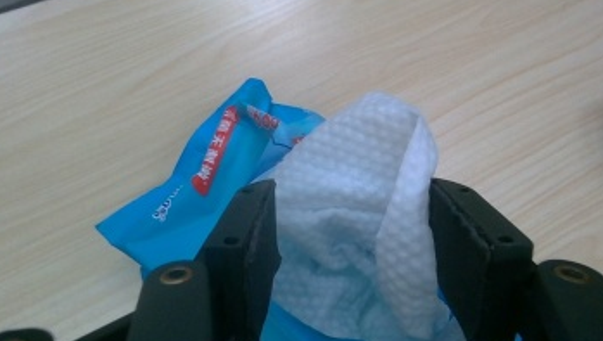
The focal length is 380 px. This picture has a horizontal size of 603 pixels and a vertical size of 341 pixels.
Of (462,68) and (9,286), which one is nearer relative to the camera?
(9,286)

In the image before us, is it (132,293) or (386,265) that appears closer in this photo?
(386,265)

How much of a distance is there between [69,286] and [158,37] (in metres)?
0.18

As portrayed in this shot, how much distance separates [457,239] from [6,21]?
1.125 ft

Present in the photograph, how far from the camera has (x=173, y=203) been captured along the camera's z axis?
16.5 cm

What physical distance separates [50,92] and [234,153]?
16.5cm

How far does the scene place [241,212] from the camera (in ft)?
0.28

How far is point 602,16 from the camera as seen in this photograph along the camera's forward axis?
0.29 metres

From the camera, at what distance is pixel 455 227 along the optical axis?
80mm

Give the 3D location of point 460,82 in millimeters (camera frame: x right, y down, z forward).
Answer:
(110, -61, 258)

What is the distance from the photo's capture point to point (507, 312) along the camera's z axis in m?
0.07

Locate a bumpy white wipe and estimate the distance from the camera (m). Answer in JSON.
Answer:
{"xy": [356, 212], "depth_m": 0.099}

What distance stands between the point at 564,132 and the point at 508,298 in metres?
0.22

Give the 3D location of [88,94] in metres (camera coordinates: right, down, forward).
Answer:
(-0.140, -0.050, 0.254)

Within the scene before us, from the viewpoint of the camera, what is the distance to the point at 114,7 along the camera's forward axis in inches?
11.43

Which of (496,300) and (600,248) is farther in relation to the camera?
(600,248)

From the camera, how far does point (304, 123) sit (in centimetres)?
17.3

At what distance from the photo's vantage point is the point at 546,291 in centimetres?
6.0
